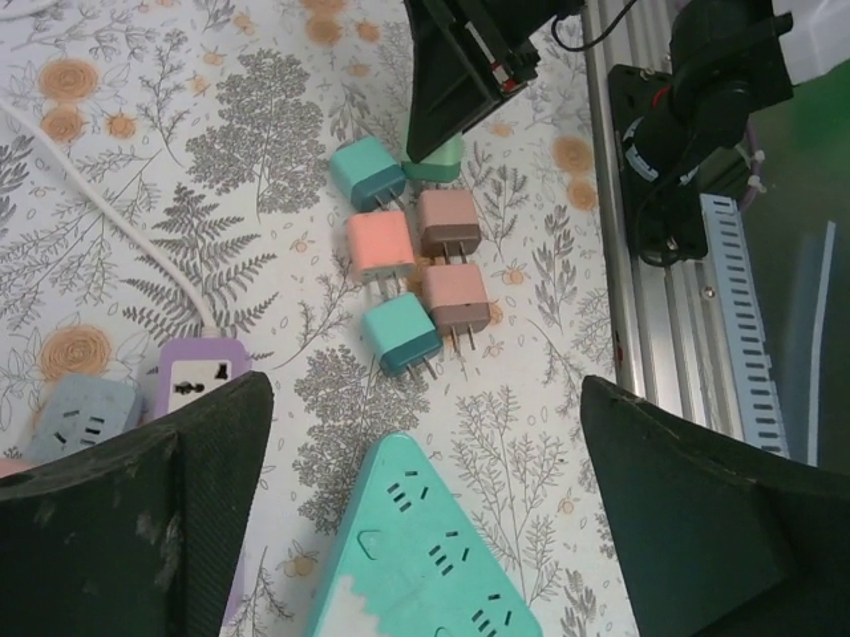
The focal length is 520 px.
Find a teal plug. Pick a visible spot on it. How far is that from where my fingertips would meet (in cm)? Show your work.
Where the fingertips would meet: at (424, 385), depth ≈ 14.9 cm
Teal plug: at (367, 175), depth ≈ 37.6 cm
Ahead = object depth - fingertip depth = 37.6 - 14.9 = 22.7 cm
Right of the fingertips ≈ -3.9 cm
Down from the fingertips ≈ -12.3 cm
Straight-line distance = √(ahead² + right² + down²) = √(22.7² + (-3.9)² + (-12.3)²) = 26.1 cm
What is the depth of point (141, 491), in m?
0.08
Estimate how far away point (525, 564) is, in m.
0.34
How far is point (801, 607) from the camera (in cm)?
6.3
